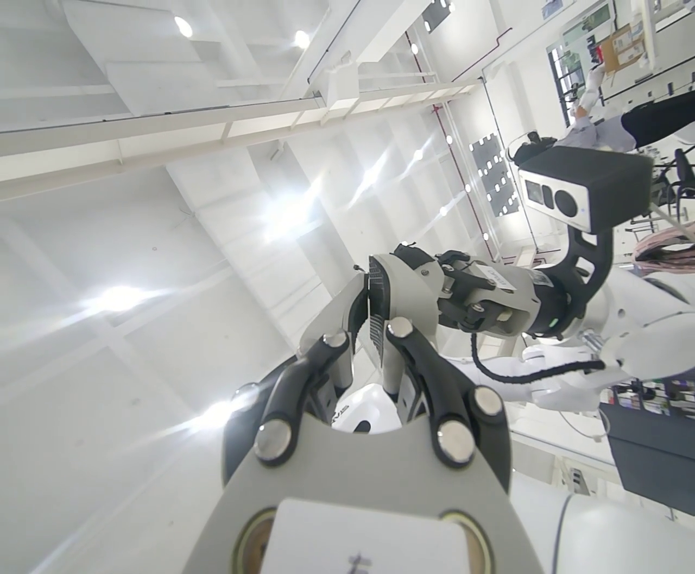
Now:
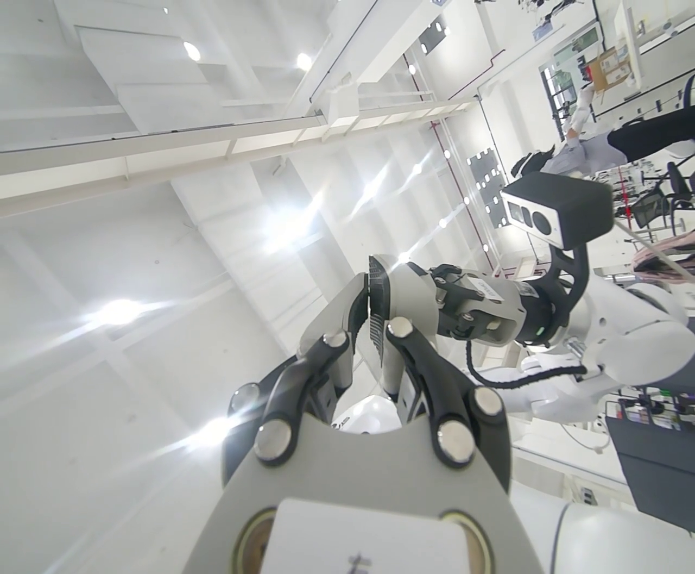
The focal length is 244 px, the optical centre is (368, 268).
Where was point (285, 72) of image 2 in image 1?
[282, 50]
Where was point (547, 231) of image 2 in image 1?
[572, 213]
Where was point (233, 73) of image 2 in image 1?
[228, 51]
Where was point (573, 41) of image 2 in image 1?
[584, 19]
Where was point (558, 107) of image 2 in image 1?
[565, 91]
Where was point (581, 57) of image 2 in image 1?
[591, 37]
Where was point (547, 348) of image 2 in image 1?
[559, 340]
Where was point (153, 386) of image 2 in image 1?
[155, 372]
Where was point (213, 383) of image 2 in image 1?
[214, 369]
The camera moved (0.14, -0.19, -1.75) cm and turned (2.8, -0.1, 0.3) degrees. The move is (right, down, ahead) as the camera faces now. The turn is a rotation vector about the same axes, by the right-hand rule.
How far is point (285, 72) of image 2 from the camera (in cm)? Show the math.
In image 1: (282, 50)
Lens distortion: small
With the camera's turn undone = (282, 50) rotated by (-2.8, 0.1, -0.3) degrees = (285, 71)
Shift in y = 71 − 72 = -1 px, too small to triangulate
Depth ≈ 380.1 cm
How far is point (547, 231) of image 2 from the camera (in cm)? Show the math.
In image 1: (572, 213)
Lens distortion: small
With the camera's turn undone = (572, 213) rotated by (-2.8, 0.1, -0.3) degrees = (570, 224)
Shift in x = 570 − 547 = 23 px
Pixels from centre = 570 − 368 = 202 px
Depth = (focal length × move right − pixels from centre × move ahead) ÷ shift = (244 × 0.14 − 202 × (-1.75)) ÷ 23 = (34.16 − (-353.5)) ÷ 23 = 387.66 ÷ 23 = 16.9 cm
